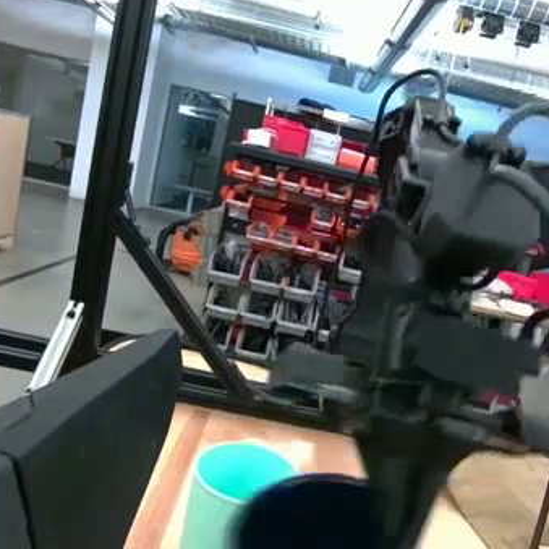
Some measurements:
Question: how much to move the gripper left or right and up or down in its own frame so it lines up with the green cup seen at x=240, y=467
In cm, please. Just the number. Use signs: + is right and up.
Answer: (-7.8, -26.3)

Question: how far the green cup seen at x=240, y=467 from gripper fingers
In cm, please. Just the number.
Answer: 37.5

